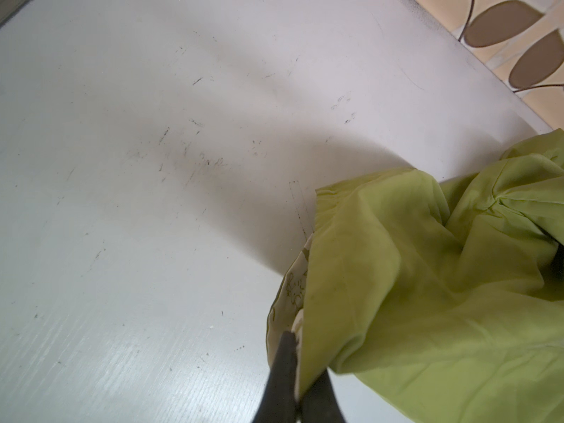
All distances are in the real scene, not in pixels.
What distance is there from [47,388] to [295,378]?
9.17 inches

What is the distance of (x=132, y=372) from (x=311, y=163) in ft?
0.825

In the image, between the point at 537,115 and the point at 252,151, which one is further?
the point at 537,115

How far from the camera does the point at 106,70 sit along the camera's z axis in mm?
244

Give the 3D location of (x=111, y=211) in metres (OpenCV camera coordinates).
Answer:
(-0.149, 0.000, 0.221)

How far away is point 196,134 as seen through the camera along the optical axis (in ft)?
0.830

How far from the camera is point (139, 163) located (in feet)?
0.768

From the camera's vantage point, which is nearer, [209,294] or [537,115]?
[209,294]

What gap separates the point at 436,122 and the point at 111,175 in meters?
0.435

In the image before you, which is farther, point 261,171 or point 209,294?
point 261,171

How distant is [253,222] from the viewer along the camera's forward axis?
9.88 inches

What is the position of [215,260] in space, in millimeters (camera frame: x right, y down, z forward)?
(-63, 45, 235)

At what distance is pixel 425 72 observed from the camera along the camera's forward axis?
1.216ft

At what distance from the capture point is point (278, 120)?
28.2 cm

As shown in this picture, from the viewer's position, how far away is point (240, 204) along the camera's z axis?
25.1 centimetres

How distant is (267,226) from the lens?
0.254 m

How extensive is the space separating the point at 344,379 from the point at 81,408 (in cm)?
23.4
